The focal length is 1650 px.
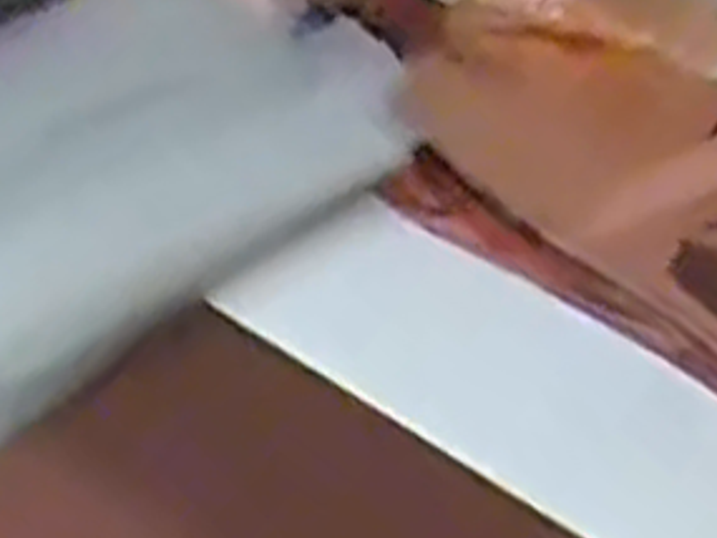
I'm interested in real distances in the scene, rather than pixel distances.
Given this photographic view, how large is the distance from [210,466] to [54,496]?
46 mm

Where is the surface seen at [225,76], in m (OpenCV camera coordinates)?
(-0.047, -0.068, 0.584)

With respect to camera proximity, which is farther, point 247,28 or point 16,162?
point 247,28

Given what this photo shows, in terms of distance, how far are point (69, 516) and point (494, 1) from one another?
0.977 feet

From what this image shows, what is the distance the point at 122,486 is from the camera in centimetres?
47.0

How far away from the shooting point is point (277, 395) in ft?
1.607

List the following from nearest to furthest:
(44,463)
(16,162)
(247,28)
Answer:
(44,463) < (16,162) < (247,28)

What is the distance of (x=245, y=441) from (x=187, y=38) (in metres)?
0.182

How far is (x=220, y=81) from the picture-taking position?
581 mm

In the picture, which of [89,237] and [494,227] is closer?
[89,237]

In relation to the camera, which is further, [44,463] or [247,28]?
[247,28]

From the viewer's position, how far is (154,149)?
1.811 ft

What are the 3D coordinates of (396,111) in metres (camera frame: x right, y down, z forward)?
(0.013, -0.055, 0.585)

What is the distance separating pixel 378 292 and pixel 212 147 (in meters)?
0.076

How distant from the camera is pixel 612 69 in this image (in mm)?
645

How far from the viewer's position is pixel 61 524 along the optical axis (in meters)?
0.464

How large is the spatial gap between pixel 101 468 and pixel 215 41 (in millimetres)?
188

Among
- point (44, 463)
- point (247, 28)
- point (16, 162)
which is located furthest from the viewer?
point (247, 28)

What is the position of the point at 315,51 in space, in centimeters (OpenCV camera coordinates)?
(-1.5, -7.7, 59.3)

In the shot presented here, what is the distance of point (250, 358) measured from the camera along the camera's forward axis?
49.8 cm

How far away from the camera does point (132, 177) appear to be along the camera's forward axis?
537 mm

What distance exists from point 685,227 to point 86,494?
24.9 cm

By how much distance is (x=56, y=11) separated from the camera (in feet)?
1.981
